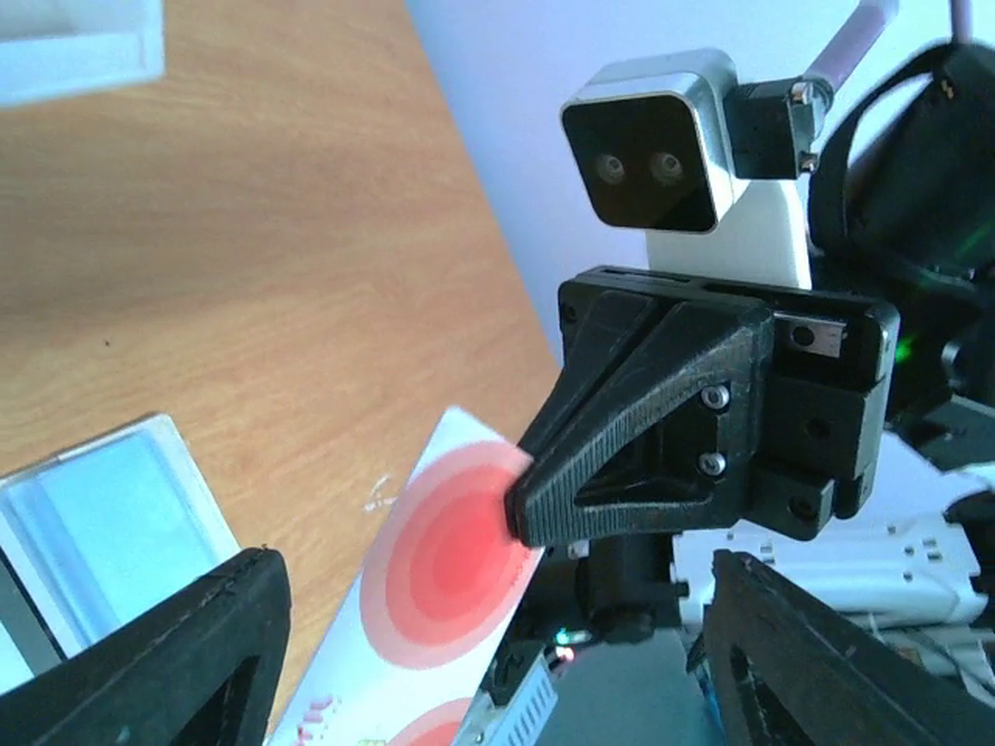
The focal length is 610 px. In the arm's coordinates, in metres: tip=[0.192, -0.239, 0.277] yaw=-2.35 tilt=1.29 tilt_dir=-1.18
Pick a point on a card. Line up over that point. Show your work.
Card: at (401, 659)
Spot straight below the gripper: (328, 617)
Offset right in the picture ≈ 0.024 m
Offset up in the picture ≈ -0.003 m
Picture right, in the arm's axes = (cos(yaw), sin(yaw)) = (cos(-2.35), sin(-2.35)) = (-0.703, -0.711)
Picture up, in the arm's axes = (-sin(yaw), cos(yaw)) = (0.711, -0.703)
Move = offset right * picture right + offset up * picture up = 0.024 * (-0.703, -0.711) + (-0.003) * (0.711, -0.703) = (-0.019, -0.015) m
New position = tip + move = (0.192, -0.239) + (-0.019, -0.015) = (0.173, -0.254) m
Length of the move = sqrt((-0.019)^2 + (-0.015)^2) = 0.024 m
Lined up before moving (within 0.02 m)? 0.024 >= 0.02, so no
